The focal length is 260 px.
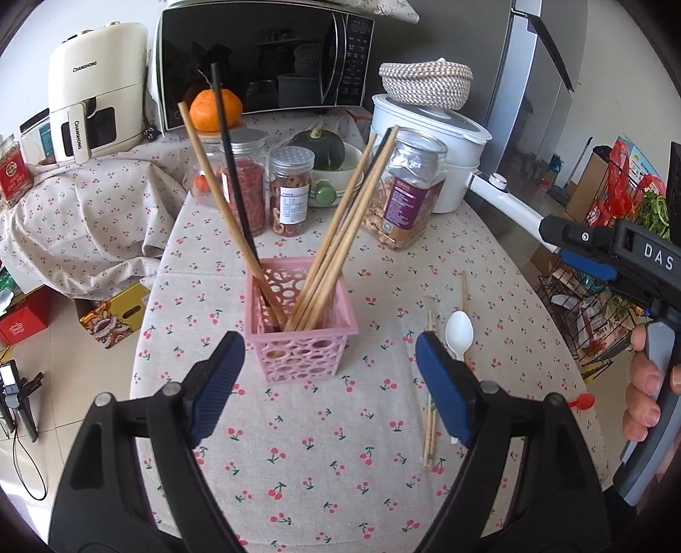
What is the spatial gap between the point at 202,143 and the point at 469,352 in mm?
473

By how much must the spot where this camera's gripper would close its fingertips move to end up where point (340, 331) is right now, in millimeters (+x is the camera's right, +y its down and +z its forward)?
(8, 8, 39)

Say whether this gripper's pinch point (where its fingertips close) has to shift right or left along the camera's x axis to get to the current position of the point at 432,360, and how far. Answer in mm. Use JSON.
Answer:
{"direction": "right", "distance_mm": 41}

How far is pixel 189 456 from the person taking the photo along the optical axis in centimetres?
4.5

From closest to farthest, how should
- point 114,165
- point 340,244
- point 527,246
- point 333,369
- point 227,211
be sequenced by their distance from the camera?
point 227,211, point 340,244, point 333,369, point 114,165, point 527,246

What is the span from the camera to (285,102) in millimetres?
461

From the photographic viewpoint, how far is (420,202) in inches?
12.51

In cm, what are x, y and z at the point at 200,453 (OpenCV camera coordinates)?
(-11.5, 16.6, 16.8)

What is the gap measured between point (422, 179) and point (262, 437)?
1.102 feet

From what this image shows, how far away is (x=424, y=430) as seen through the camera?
0.678 feet

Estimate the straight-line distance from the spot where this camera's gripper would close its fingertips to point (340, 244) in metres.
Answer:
0.08

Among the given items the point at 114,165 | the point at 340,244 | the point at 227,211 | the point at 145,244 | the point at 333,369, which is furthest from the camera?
the point at 145,244

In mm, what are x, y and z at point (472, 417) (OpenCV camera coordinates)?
(44, 46, 61)

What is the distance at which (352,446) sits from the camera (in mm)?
195

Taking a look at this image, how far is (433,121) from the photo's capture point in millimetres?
326

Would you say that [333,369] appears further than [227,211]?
Yes

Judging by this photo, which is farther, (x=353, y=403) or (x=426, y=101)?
(x=426, y=101)

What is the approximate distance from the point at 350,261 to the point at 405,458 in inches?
10.06

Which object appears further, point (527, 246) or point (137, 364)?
point (527, 246)

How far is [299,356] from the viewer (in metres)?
0.20

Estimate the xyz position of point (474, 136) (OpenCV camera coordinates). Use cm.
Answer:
(22.7, -20.3, 32.5)

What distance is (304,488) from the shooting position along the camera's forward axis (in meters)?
0.16

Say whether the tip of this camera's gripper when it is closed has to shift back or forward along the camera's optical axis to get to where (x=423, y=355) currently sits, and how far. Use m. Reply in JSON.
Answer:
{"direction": "back", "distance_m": 0.028}

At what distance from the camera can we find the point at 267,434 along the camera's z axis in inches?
7.66

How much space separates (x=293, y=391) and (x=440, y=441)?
0.16 m

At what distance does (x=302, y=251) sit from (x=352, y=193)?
0.566 ft

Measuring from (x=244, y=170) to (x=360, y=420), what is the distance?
0.985 ft
